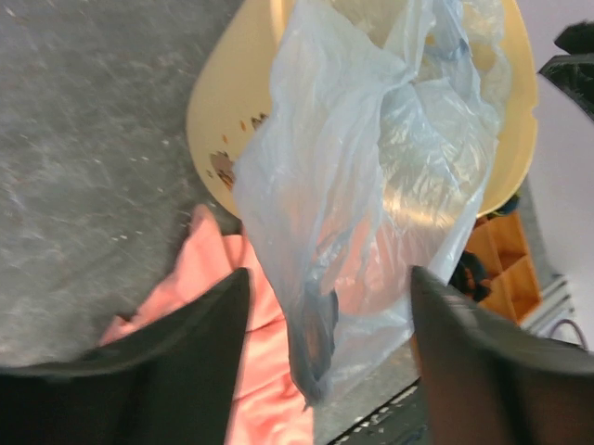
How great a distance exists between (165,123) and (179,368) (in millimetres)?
372

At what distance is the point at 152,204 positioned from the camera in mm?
396

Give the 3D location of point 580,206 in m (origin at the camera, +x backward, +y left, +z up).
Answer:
(-0.704, -0.534, 0.031)

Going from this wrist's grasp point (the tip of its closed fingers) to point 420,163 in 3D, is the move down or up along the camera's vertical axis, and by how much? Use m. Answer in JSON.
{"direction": "up", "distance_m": 0.049}

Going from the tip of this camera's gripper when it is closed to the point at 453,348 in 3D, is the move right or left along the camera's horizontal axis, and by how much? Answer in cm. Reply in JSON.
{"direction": "right", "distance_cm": 2.2}

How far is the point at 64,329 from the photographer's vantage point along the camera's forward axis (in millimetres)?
351

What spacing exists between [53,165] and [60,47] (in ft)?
0.349

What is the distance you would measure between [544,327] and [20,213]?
80.8 centimetres

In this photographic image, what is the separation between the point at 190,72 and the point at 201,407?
0.401 metres

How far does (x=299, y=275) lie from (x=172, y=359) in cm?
6.7

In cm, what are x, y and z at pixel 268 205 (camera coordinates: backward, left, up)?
(-14.8, 1.0, 0.6)

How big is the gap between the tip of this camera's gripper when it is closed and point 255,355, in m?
0.279

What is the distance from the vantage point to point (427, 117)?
207 millimetres

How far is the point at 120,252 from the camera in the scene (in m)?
0.378

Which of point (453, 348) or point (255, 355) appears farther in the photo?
point (255, 355)

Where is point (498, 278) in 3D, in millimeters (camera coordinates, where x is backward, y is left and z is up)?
(-587, -310, -86)

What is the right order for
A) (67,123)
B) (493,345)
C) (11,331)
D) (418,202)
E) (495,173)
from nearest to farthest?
(493,345) < (418,202) < (495,173) < (11,331) < (67,123)

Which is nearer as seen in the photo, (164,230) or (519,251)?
(164,230)

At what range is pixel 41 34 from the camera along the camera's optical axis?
0.366m

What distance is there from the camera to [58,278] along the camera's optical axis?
1.159 feet

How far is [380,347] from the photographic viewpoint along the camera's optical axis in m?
0.147

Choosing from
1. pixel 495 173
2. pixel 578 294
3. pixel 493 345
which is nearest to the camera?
pixel 493 345

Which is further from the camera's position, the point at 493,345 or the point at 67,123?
the point at 67,123

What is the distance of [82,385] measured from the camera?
0.049 m

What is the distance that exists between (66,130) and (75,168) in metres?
0.034

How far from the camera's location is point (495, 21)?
297 mm

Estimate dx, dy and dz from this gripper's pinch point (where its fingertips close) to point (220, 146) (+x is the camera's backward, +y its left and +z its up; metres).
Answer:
(-0.182, 0.073, 0.080)
